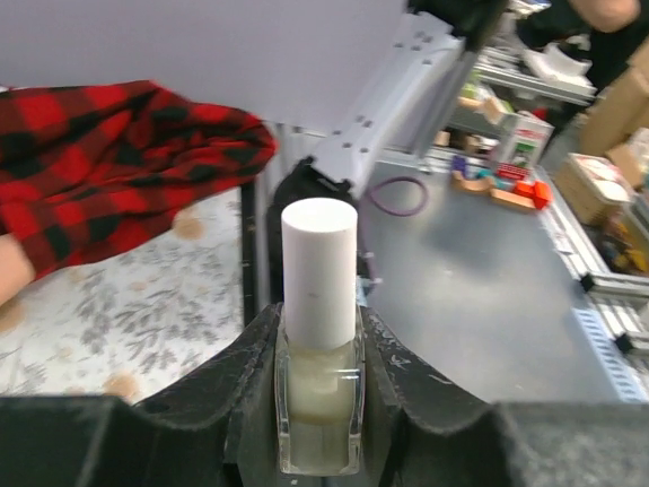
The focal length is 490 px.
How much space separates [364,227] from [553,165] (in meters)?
2.52

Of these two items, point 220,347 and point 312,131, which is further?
point 312,131

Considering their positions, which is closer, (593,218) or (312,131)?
(312,131)

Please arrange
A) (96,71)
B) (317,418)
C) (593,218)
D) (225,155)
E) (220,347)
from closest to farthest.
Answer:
(317,418) → (220,347) → (225,155) → (96,71) → (593,218)

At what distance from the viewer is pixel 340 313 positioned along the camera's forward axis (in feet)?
0.35

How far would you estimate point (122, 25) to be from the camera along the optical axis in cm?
66.7

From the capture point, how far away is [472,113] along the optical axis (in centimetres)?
103.5

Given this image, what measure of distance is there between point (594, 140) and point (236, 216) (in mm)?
3100

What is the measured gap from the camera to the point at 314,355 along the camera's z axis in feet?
0.36

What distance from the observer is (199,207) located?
63.5cm

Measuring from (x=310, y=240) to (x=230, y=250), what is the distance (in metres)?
0.52

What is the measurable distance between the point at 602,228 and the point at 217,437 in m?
2.85

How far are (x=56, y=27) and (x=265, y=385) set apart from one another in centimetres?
73.1

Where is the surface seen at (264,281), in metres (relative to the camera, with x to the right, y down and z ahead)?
(-0.071, 0.046, 0.580)

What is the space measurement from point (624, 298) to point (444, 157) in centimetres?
38.4

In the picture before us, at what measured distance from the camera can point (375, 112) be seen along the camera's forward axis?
1.575 feet

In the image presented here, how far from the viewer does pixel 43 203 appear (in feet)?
1.61

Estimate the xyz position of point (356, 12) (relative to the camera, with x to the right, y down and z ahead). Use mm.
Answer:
(46, -331, 703)

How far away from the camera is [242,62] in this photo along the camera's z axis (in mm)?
733

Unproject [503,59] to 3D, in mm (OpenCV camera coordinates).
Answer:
(493, -505, 1336)

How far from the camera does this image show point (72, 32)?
2.179 feet

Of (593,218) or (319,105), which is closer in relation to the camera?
(319,105)

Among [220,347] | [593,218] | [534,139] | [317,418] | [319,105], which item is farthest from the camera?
[593,218]
